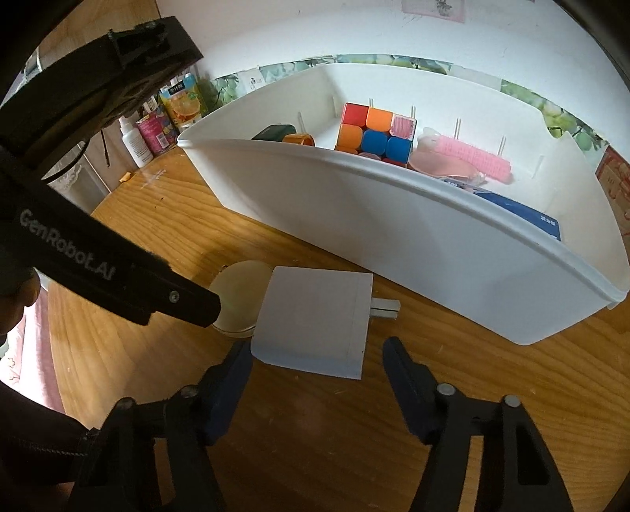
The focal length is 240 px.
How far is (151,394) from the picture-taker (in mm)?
132

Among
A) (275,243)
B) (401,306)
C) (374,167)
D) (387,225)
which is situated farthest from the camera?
(275,243)

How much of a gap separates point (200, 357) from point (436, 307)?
0.155 meters

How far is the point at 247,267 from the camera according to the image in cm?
15.5

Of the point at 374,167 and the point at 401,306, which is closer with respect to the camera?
the point at 374,167

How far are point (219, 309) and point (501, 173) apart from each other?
272 mm

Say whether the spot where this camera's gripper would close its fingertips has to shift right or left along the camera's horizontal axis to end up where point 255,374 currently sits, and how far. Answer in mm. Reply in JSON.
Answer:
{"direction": "left", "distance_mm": 39}

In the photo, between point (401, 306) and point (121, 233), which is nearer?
point (401, 306)

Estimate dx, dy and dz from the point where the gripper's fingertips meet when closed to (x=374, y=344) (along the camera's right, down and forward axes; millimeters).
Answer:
(30, 1, 3)

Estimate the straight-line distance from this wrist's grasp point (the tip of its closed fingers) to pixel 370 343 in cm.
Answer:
2.8

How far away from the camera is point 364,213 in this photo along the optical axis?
10.9 centimetres

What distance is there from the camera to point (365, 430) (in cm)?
10.8

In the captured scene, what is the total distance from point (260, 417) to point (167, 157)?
1.583 ft

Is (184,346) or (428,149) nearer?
(184,346)

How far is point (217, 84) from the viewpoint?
0.354 meters

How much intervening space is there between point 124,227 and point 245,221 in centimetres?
22.1

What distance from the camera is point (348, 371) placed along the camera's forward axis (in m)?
0.102

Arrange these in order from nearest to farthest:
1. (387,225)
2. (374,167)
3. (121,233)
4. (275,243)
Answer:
(374,167) → (387,225) → (275,243) → (121,233)

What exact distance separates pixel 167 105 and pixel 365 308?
1.799 ft

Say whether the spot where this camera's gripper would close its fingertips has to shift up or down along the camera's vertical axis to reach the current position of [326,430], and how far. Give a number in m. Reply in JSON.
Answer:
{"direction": "down", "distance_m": 0.044}

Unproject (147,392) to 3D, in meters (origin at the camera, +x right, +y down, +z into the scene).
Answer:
(-0.127, 0.085, 0.132)

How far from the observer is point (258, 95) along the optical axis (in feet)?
0.643

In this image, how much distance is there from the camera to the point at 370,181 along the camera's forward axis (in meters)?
0.089

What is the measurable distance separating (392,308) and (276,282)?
62 millimetres

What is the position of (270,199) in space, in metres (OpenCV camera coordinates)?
(-0.032, -0.051, 0.149)

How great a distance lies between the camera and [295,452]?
106 mm

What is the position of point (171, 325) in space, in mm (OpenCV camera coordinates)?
(-113, 36, 160)
